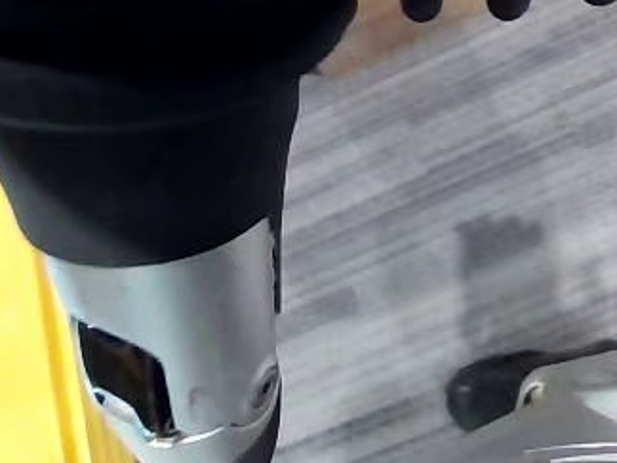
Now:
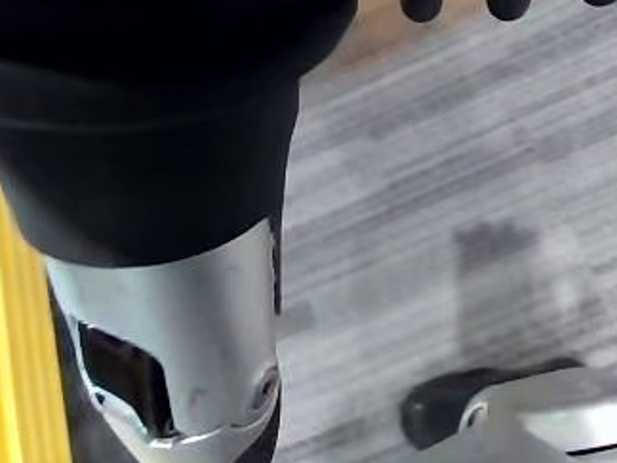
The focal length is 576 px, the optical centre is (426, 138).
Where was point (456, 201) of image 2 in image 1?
[497, 185]
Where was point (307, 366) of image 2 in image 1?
[352, 350]
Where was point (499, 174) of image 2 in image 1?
[541, 158]
